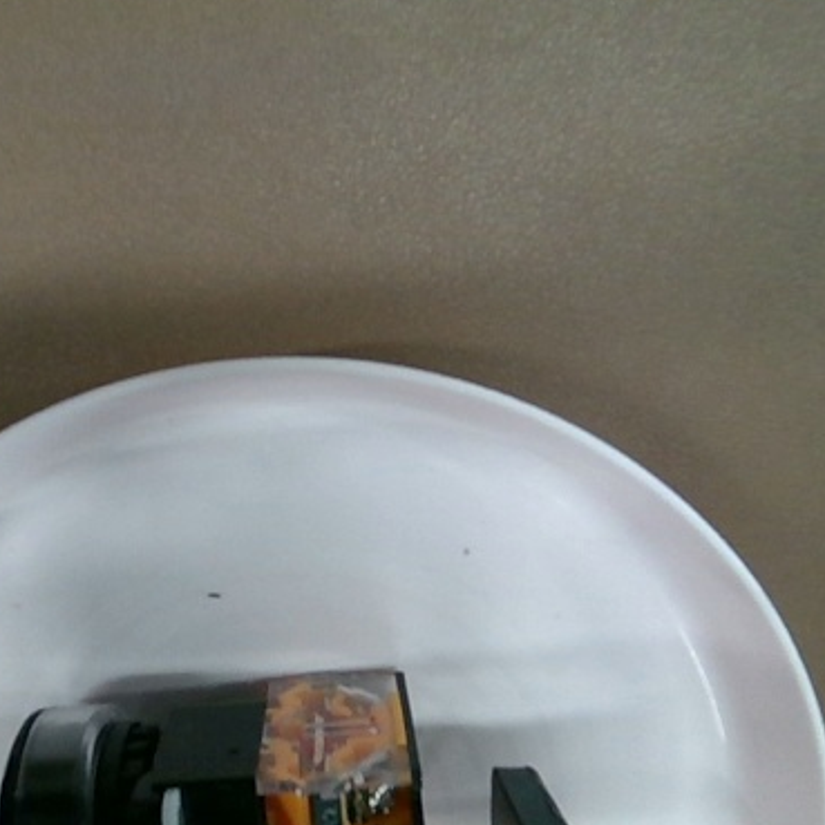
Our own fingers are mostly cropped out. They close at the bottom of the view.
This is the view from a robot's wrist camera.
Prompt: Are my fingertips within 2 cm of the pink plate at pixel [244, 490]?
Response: No.

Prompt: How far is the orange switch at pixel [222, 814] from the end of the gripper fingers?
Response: 0.035 m.

